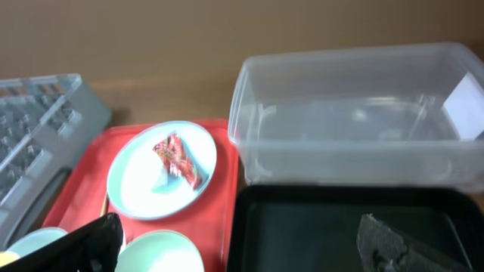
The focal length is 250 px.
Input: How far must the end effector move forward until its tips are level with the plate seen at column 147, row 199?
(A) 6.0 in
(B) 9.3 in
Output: (B)
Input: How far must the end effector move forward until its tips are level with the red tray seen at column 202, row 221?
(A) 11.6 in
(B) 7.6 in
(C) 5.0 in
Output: (B)
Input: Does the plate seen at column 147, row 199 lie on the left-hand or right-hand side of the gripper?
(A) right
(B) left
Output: (B)
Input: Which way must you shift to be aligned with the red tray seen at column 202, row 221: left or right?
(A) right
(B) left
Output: (B)
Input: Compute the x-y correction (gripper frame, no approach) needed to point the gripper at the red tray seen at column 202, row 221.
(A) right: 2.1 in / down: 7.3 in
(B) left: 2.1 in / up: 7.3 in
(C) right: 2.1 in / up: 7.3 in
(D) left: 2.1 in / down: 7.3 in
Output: (D)
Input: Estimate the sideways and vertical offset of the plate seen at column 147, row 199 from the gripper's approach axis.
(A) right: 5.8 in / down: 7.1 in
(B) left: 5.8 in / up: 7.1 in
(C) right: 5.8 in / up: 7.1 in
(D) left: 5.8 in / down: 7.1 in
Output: (D)
